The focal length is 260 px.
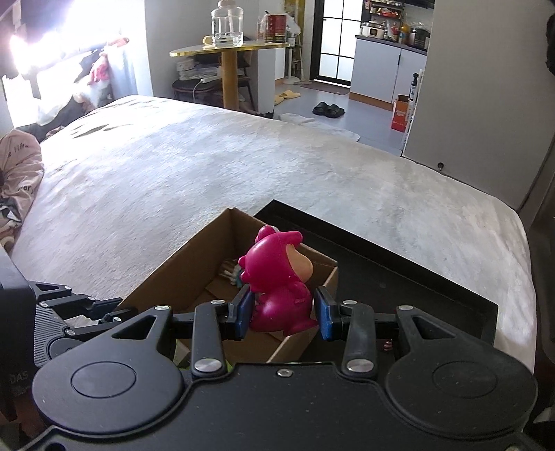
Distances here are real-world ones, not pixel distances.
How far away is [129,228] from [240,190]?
0.220 meters

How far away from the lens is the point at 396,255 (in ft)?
1.083

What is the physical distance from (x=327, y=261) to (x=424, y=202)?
0.359 metres

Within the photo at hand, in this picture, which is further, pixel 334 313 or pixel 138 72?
pixel 138 72

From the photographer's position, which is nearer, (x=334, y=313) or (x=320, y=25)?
(x=334, y=313)

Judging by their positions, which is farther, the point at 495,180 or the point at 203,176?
the point at 495,180

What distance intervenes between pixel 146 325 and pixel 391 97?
8.792 ft

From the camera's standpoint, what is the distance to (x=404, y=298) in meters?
0.315

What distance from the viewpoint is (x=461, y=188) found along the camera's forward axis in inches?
20.69

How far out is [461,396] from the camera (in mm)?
38

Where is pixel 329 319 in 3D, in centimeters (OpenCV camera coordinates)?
(1.7, 3.4, 9.3)

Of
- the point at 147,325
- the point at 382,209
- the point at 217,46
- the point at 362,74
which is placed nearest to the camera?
the point at 147,325

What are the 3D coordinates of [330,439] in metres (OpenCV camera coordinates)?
(0.008, 0.038, 0.035)

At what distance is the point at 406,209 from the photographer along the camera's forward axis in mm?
472

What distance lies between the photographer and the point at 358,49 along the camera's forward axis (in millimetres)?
1994

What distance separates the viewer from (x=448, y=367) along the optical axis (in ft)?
0.160

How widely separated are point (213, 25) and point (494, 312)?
3.565 feet

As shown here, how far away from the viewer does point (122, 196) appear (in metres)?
0.466

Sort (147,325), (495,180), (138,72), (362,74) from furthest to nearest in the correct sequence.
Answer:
(362,74) > (138,72) > (495,180) > (147,325)

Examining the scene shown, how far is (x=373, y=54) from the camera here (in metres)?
1.955

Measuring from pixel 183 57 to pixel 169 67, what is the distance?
127 mm

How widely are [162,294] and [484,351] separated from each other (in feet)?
0.899

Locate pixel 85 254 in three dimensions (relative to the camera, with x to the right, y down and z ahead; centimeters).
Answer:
(-35.1, 4.5, 35.4)
